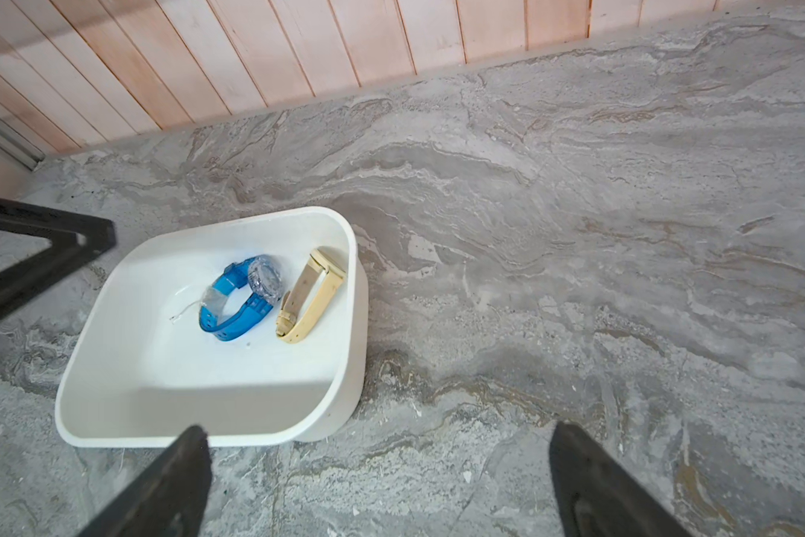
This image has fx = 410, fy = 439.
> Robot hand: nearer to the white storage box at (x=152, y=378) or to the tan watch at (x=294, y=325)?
Go with the tan watch.
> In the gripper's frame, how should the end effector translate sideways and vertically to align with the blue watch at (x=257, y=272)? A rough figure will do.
The alignment correction needed for the blue watch at (x=257, y=272) in the gripper's own frame is 0.11 m to the left and 0.11 m down.
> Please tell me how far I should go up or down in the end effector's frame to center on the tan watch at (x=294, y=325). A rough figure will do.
In the gripper's own frame, the vertical correction needed to align with the tan watch at (x=294, y=325) is 0.14 m down.
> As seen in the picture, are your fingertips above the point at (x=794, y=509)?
Yes.
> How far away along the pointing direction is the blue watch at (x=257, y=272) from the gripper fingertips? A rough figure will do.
That'd be 0.23 m.
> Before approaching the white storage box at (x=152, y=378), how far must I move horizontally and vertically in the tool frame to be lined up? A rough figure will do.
It's 0.21 m to the left and 0.20 m down.
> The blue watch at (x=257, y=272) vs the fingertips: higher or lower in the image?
The blue watch at (x=257, y=272) is higher in the image.
